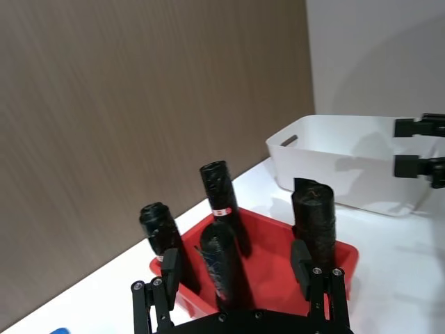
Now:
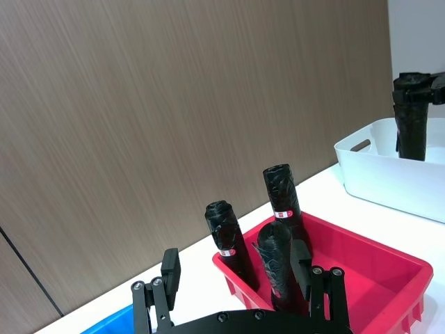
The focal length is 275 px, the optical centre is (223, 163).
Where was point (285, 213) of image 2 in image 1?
[224, 211]
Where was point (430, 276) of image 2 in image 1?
[357, 259]
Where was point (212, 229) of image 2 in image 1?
[148, 234]
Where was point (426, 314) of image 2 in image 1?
[352, 292]
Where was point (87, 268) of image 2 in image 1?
out of view
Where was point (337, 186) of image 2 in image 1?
[270, 180]
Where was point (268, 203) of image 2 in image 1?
[205, 201]
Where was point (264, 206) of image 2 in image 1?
[200, 204]
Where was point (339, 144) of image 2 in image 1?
[271, 139]
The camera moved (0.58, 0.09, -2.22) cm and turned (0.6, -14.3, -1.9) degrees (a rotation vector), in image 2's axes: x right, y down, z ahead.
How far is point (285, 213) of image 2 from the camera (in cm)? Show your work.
In image 1: (224, 211)
Lens distortion: small
With the camera's turn undone = (224, 211) rotated by (-0.6, 14.3, 1.9) degrees = (292, 217)
Shift in x = 292 - 285 = 7 px, too small to triangulate
Depth by eye ≈ 44.5 cm
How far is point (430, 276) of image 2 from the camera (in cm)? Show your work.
In image 1: (357, 259)
Lens distortion: small
With the camera's turn undone = (357, 259) rotated by (-0.6, 14.3, 1.9) degrees = (453, 286)
Shift in x = 453 - 430 = 23 px
Pixels from centre = 453 - 223 = 230 px
Depth = (focal length * move right - pixels from centre * move ahead) / shift = (275 * 0.58 - 230 * (-2.22)) / 23 = (159.5 - (-510.6)) / 23 = 670.1 / 23 = 29.1 cm
